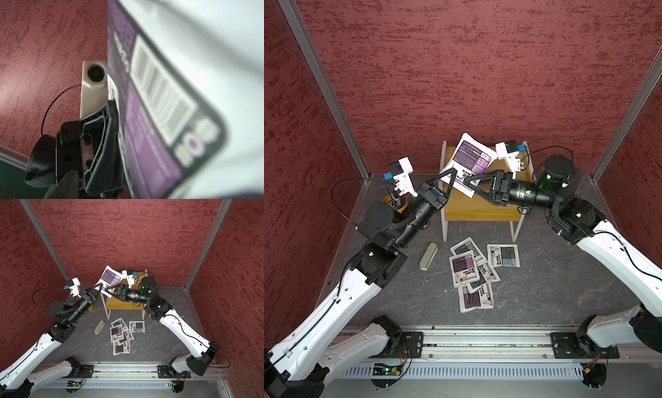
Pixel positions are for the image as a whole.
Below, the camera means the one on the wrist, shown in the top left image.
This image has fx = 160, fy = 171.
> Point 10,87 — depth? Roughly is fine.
It's roughly 58 centimetres from the lens.
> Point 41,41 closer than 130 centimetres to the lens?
Yes
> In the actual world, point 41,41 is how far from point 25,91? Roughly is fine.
Estimated: 19 centimetres.
